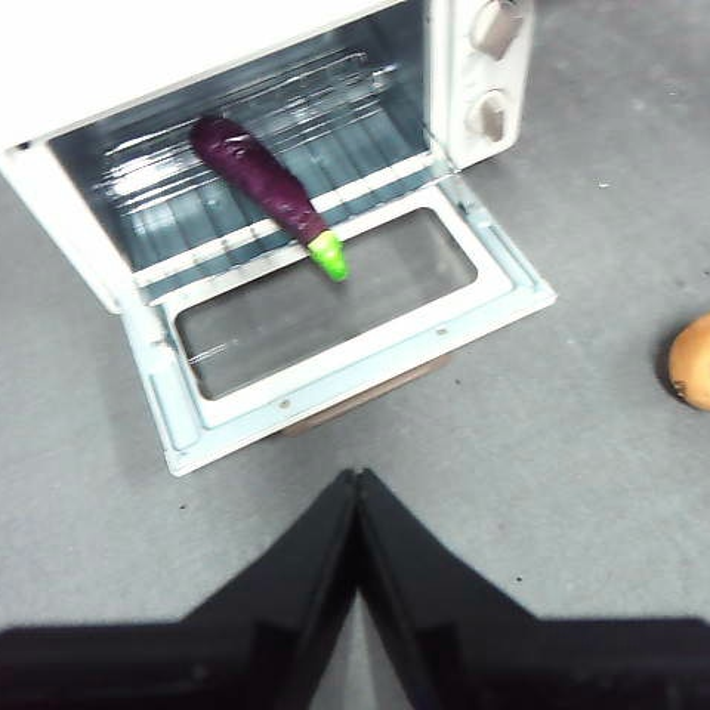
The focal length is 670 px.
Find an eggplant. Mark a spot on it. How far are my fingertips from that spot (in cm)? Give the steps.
Where the fingertips would meet: pixel (361, 517), depth ≈ 12.3 cm
Eggplant: pixel (264, 187), depth ≈ 46.2 cm
Forward = object depth - fingertip depth = 46.2 - 12.3 = 33.9 cm
Right of the fingertips ≈ -6.4 cm
Down from the fingertips ≈ -14.6 cm
Distance = sqrt(forward^2 + right^2 + down^2) = sqrt(33.9^2 + (-6.4)^2 + (-14.6)^2) = 37.5 cm
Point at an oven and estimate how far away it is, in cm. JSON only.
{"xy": [491, 59], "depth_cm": 47.9}
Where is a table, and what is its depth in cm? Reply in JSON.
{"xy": [18, 444], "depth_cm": 51.9}
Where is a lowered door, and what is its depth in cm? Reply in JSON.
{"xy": [330, 305], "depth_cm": 55.1}
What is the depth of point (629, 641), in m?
0.054
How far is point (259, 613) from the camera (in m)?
0.080
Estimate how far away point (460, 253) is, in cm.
56.1
